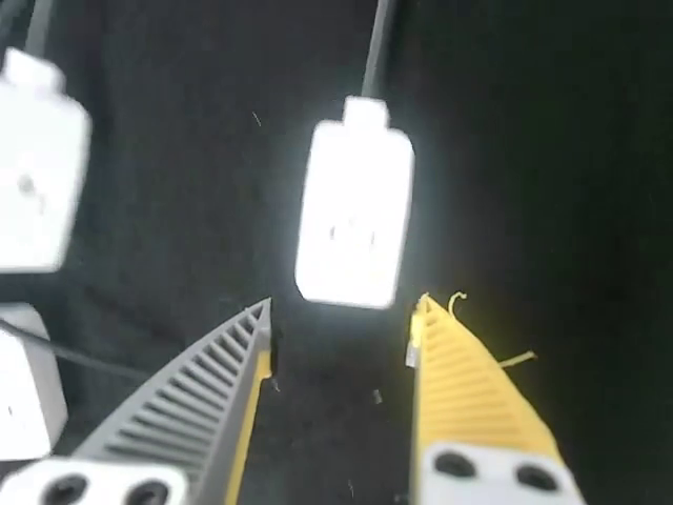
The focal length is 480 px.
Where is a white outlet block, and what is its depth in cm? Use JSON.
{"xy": [34, 412], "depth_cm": 15.9}
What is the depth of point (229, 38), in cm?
14.0
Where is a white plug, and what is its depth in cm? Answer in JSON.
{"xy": [45, 126], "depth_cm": 13.1}
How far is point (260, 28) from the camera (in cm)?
13.9
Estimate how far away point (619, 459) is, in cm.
19.2
